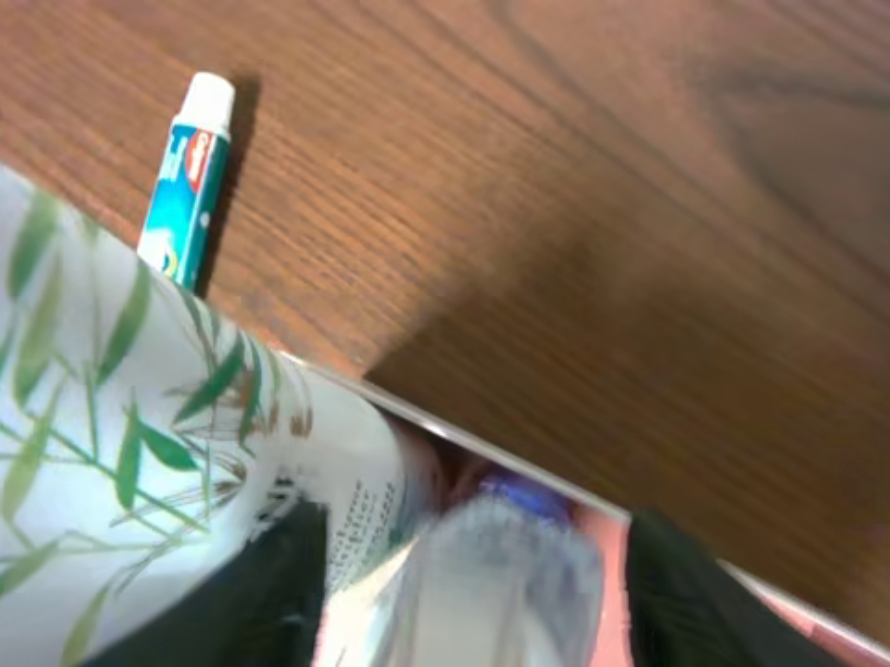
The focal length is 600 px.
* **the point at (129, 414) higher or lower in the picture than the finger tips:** higher
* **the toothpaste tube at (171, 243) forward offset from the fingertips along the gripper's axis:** 5.8 inches
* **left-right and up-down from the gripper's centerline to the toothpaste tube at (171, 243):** 4.5 inches to the left; 0.3 inches up
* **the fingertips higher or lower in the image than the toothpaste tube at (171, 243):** lower
